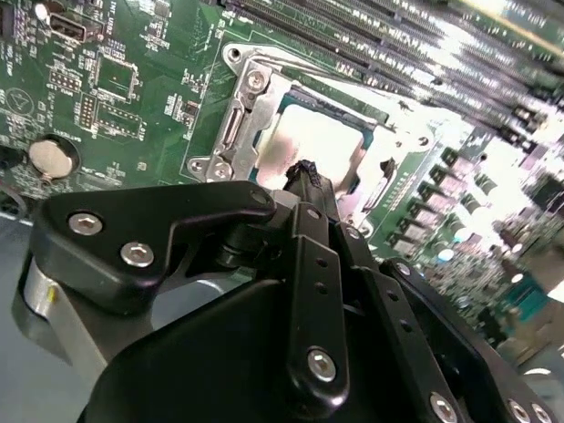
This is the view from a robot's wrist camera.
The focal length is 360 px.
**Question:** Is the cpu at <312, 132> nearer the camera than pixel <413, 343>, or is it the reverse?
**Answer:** pixel <413, 343>

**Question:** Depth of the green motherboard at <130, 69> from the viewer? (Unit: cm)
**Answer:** 15.8 cm

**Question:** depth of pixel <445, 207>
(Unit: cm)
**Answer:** 18.9 cm

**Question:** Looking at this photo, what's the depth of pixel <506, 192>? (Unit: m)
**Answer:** 0.184 m

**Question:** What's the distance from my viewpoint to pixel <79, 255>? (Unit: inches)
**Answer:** 2.7 in

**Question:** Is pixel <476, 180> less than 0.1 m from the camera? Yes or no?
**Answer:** no

